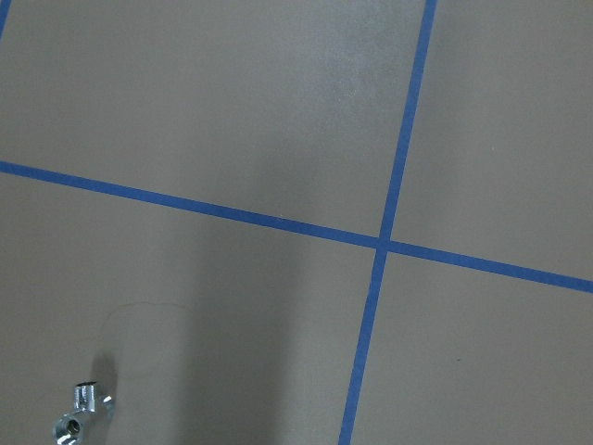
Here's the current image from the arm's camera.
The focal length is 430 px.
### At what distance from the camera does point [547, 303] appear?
37.9 cm

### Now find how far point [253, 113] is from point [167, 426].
29.2 cm

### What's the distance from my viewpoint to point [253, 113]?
39.9 cm

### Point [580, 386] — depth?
37.3 cm

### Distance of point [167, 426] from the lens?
37.9 cm

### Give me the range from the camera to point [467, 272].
38.3 cm

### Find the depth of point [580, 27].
39.7 cm

